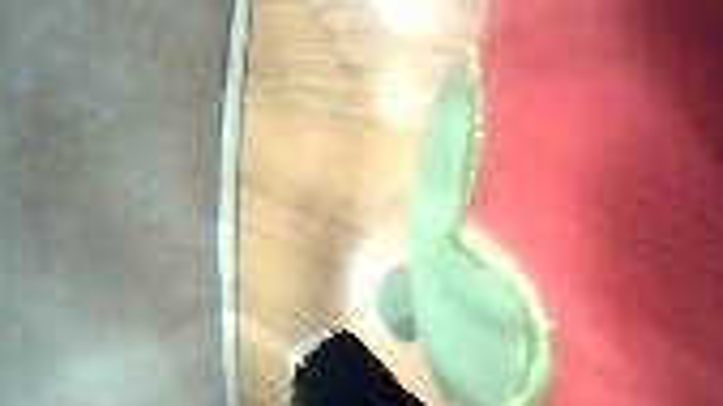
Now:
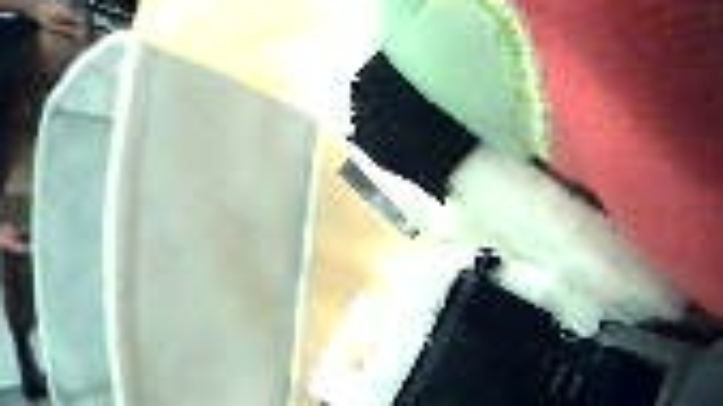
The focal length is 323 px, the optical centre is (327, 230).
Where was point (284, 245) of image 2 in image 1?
[172, 164]
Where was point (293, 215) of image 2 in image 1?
[188, 105]
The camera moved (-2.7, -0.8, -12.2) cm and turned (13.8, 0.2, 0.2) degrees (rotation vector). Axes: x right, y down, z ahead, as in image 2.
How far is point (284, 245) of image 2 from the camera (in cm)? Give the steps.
In image 1: (172, 164)
Lens distortion: too large to triangulate
Depth by eye ~ 23.9 cm
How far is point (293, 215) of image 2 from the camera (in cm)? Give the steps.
In image 1: (188, 105)
Lens distortion: too large to triangulate
Depth by eye ~ 24.2 cm
